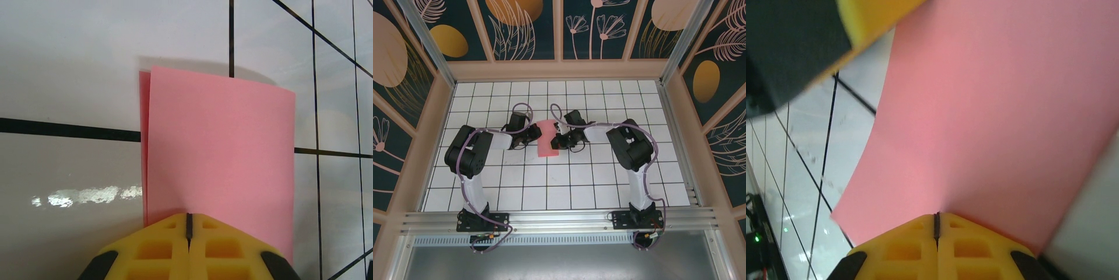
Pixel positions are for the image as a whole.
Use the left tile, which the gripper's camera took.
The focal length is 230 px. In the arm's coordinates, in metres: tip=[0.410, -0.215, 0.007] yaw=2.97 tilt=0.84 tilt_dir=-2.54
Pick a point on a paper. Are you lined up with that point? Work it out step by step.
Paper: pixel (221, 157)
Where the gripper would land if lowered vertically: (181, 222)
Offset right in the picture ≈ 0.019 m
Offset up in the picture ≈ 0.028 m
Picture right, in the arm's axes = (cos(yaw), sin(yaw)) = (cos(2.97), sin(2.97)) = (-0.985, 0.171)
Picture up, in the arm's axes = (-sin(yaw), cos(yaw)) = (-0.171, -0.985)
Move = offset right × picture right + offset up × picture up = 0.019 × (-0.985, 0.171) + 0.028 × (-0.171, -0.985) = (-0.024, -0.024) m
Target = tip + move = (0.410, -0.215) + (-0.024, -0.024) = (0.386, -0.239) m
Distance to move = √((-0.024)² + (-0.024)²) = 0.034 m
Lined up (within 0.02 m)? 0.034 ≥ 0.02, so no
